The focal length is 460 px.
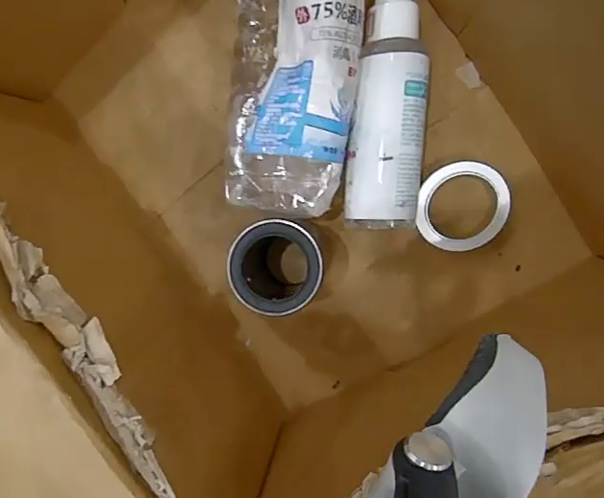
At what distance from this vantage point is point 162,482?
0.179 m

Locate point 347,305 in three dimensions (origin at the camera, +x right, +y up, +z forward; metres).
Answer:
(0.026, -0.039, 0.314)

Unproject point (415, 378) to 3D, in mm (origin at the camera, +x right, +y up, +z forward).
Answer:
(64, -77, 278)

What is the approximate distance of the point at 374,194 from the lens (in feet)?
0.864

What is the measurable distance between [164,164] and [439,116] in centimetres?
17.5

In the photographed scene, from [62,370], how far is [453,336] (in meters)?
0.234

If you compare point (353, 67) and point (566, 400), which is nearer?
point (566, 400)

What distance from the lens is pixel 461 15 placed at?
0.256m

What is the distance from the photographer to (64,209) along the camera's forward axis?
0.801 ft

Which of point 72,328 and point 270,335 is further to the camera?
point 270,335

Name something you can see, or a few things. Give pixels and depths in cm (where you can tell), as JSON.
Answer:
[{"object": "metal ring", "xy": [427, 206]}, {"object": "black sleeve", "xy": [239, 271], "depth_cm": 24.7}, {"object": "clear bottle", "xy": [292, 67]}, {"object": "white spray bottle", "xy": [388, 117], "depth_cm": 25.9}]

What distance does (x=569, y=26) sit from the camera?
17.9cm

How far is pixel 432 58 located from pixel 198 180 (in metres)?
0.157

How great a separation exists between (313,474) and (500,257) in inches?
6.77

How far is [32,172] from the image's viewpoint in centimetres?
23.9

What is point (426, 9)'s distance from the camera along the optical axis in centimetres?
28.5

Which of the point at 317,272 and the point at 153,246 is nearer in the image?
the point at 317,272

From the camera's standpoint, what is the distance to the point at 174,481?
7.25 inches
